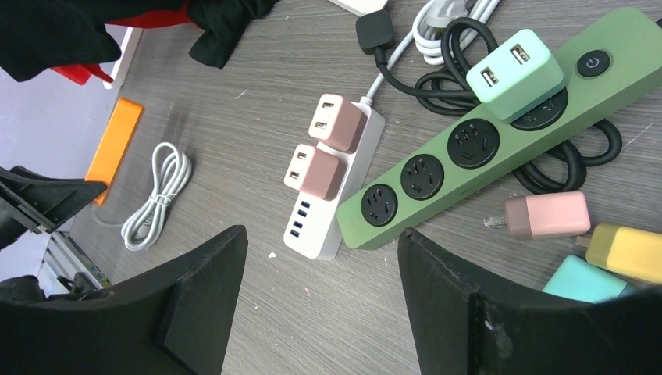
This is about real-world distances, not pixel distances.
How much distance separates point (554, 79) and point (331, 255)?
0.763ft

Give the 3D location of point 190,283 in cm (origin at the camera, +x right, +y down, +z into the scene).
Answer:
(-3.6, 2.5, 8.9)

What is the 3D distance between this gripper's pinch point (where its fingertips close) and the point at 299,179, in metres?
0.144

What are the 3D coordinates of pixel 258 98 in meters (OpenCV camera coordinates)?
(-0.095, -0.128, 0.463)

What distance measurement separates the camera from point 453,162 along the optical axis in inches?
9.77

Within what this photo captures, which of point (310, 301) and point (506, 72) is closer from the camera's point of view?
point (506, 72)

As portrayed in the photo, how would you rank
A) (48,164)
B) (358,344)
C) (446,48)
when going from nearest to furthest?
(446,48)
(358,344)
(48,164)

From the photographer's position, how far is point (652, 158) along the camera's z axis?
8.73 inches

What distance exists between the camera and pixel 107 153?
1.566 feet

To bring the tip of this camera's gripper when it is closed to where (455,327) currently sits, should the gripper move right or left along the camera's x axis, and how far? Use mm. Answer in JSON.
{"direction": "right", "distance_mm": 34}

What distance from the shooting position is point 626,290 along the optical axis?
0.201m

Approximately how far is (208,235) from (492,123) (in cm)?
37.8

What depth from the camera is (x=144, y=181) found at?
0.597m

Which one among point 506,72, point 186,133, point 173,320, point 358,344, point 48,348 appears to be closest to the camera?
point 48,348

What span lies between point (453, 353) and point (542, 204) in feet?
0.572

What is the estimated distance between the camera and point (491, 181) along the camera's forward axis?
0.251 m

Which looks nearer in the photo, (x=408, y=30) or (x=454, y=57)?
(x=454, y=57)

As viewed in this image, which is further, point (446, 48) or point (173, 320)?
point (446, 48)

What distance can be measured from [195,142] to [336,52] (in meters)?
0.268

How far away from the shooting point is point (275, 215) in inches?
15.85

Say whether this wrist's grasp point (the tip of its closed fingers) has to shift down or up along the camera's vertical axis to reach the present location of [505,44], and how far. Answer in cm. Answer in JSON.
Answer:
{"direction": "up", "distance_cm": 10.0}

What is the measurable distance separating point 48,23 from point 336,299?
52.0 centimetres

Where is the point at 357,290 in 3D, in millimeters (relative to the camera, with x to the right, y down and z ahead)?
(30, 94, 324)

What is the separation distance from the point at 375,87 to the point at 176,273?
0.973ft

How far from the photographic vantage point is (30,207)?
16.75 inches

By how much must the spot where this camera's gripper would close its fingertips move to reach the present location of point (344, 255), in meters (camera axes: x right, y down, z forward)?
(0.021, 0.046, 0.190)

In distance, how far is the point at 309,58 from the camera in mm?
421
